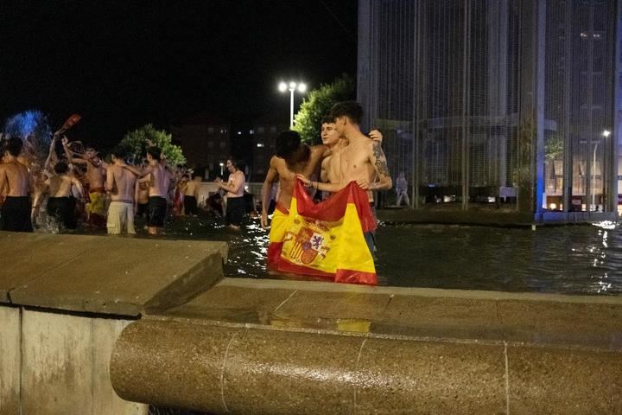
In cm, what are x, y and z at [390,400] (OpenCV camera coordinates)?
(37, 91, 299)

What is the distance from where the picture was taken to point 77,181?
15703 millimetres

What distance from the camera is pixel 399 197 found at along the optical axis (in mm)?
17734

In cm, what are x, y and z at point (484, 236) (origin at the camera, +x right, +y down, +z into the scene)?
(347, 58, 1268)

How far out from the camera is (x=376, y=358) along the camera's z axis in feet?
10.00

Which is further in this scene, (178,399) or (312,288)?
(312,288)

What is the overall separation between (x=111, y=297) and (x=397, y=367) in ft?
5.75

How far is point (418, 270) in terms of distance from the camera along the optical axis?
7.53 meters

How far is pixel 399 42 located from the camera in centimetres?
1702

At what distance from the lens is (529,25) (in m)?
15.0

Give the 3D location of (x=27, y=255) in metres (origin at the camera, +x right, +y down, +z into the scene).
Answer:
(-2.14, 0.36, 4.77)

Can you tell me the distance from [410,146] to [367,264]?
1192 cm

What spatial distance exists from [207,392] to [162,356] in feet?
1.06

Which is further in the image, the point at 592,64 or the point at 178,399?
the point at 592,64

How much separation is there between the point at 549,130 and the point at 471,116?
1.91 meters

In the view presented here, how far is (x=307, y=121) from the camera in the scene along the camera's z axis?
39.2m

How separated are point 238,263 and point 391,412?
206 inches

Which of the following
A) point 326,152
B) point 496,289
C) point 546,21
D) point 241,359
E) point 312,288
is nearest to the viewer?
point 241,359

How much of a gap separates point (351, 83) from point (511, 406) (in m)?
36.5

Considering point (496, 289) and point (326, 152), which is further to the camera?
point (326, 152)

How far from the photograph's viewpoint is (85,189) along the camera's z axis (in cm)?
1936

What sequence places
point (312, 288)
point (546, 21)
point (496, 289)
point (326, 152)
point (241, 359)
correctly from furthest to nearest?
point (546, 21), point (326, 152), point (496, 289), point (312, 288), point (241, 359)

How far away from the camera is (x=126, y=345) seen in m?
3.48
